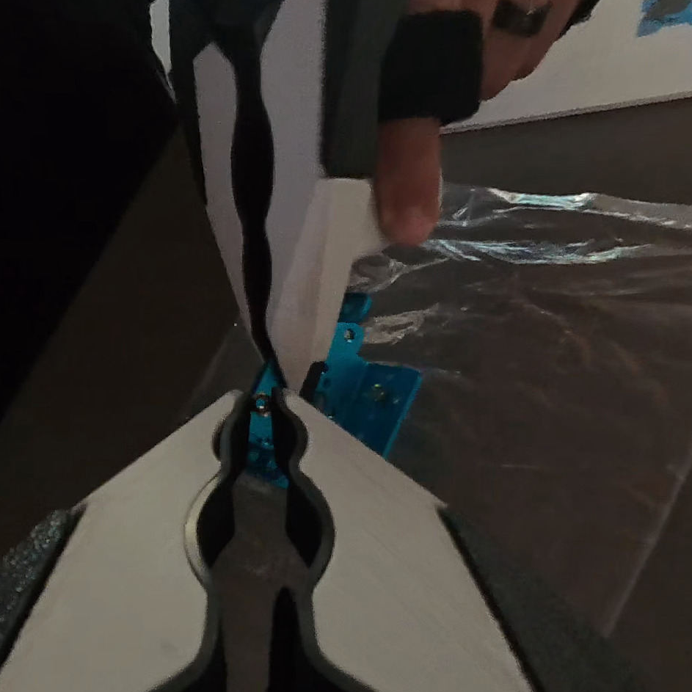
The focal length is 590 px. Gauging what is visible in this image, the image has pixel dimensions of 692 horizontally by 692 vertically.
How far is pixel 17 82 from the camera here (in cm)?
28.0

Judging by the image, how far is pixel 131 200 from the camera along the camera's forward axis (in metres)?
0.346

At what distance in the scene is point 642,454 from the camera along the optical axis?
0.181 m

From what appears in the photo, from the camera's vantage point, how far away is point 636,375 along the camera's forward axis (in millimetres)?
194

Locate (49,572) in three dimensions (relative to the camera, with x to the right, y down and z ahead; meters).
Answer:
(-0.042, 0.032, 0.074)

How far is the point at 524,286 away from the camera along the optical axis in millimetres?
225

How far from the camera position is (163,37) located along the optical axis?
1.230 ft

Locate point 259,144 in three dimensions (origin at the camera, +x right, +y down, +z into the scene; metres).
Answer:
(-0.027, -0.055, 0.181)

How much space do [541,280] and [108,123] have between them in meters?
0.238

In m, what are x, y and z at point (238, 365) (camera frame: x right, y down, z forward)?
(-0.048, 0.011, 0.255)

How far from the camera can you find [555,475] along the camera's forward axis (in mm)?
186

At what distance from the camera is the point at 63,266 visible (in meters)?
0.315

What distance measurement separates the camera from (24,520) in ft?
0.837
